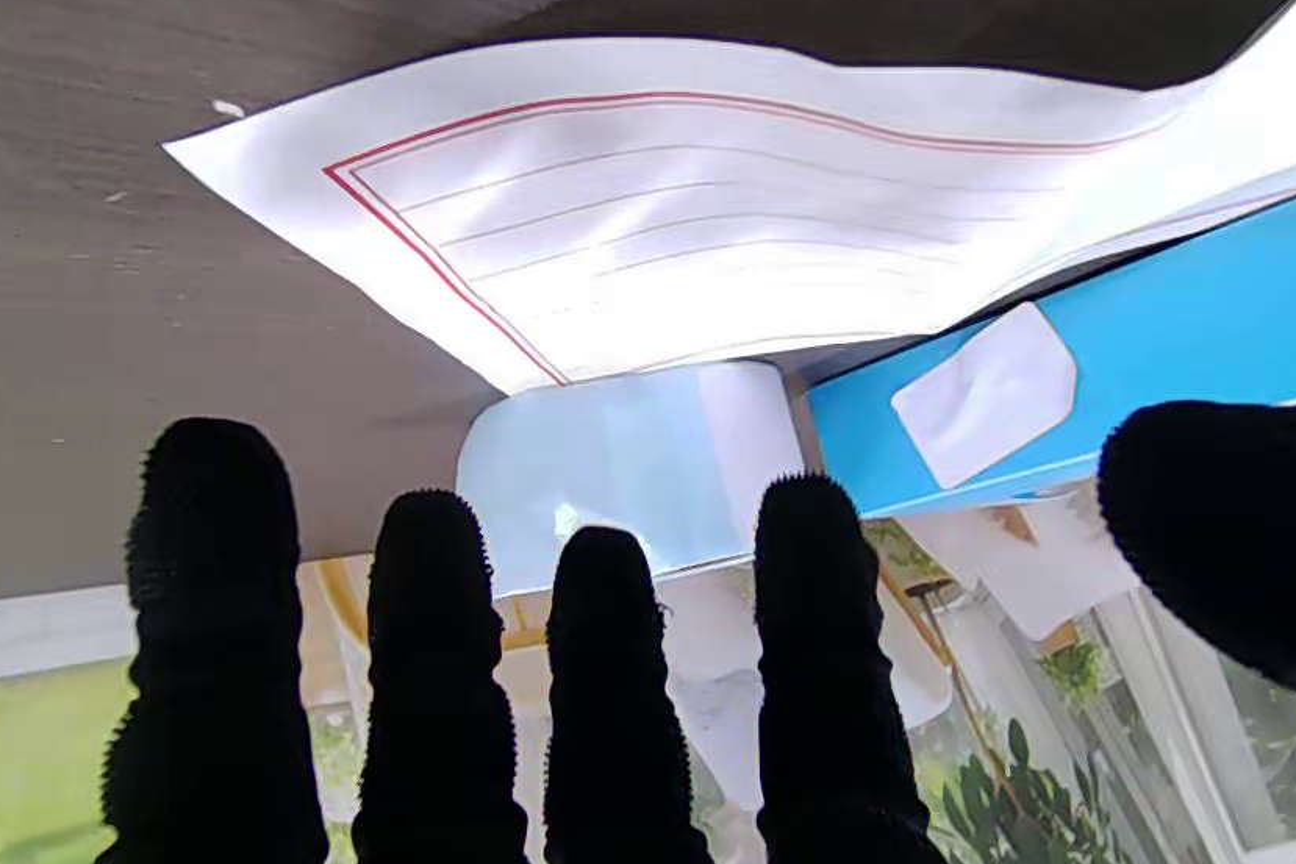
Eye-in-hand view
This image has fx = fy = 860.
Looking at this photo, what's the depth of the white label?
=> 0.297 m.
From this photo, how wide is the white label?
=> 0.041 m.
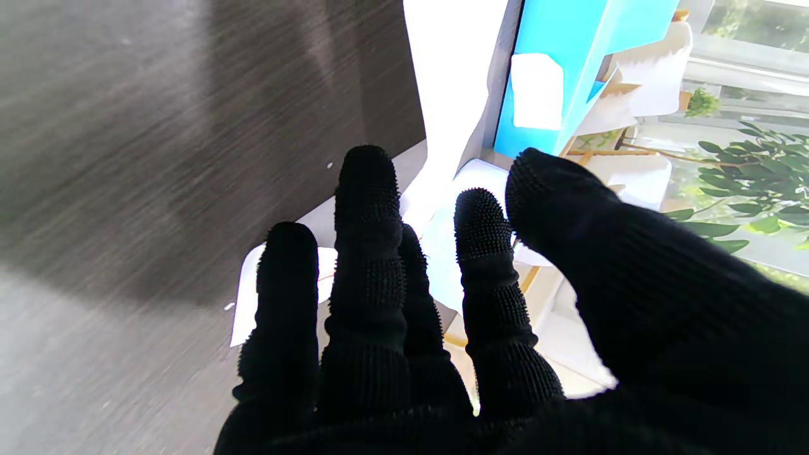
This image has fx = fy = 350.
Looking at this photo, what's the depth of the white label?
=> 0.281 m.
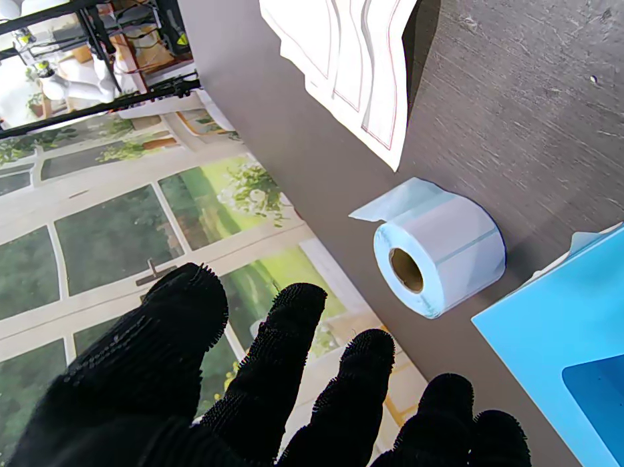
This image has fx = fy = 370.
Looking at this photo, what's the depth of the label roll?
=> 0.265 m.
